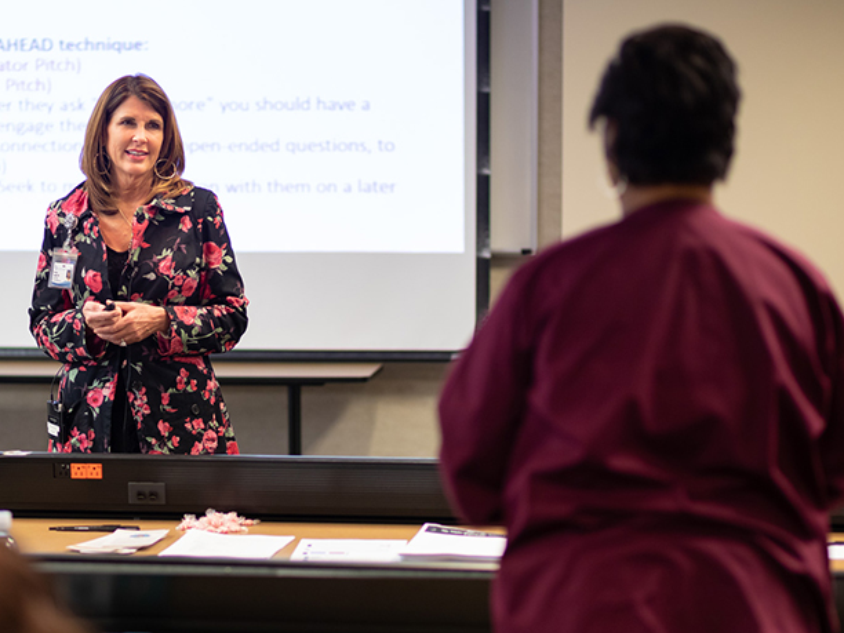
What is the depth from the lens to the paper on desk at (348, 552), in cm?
478.8
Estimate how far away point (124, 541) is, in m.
4.874
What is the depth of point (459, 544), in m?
4.798
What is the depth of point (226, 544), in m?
4.838
